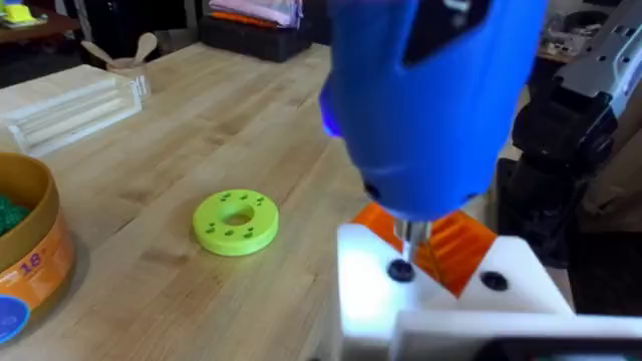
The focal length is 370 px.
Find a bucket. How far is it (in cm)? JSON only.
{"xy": [31, 251], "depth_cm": 26.1}
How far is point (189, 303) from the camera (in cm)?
32.3
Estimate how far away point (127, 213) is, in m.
0.409
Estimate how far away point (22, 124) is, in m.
0.471
